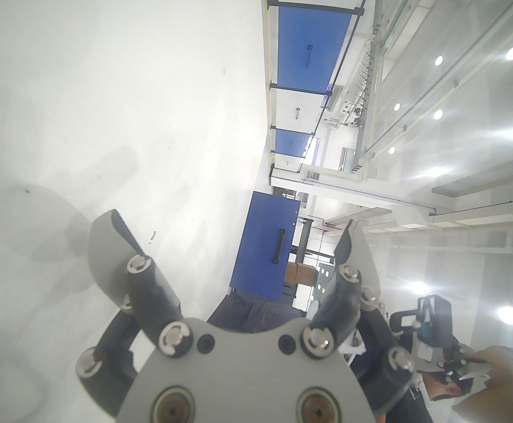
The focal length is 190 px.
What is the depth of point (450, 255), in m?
4.566
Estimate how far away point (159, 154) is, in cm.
15.3
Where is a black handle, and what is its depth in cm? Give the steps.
Location: (282, 231)
Edge pixels: (275, 263), (282, 229)
Span in the image = sqrt((282 - 275)^2 + (263 - 229)^2) = 35 px
Physical span ≈ 14.0 cm
Distance from the camera = focal length * physical span / span in the image = 190 * 14.0 / 35 = 76.0 cm
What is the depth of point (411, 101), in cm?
464.8
